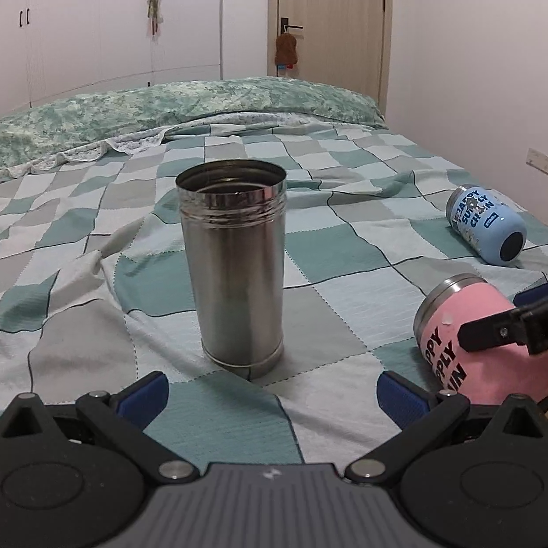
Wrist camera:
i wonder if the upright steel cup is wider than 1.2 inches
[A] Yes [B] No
A
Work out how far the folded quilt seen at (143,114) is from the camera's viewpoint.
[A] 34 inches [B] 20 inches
A
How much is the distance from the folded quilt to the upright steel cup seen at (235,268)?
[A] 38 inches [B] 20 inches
A
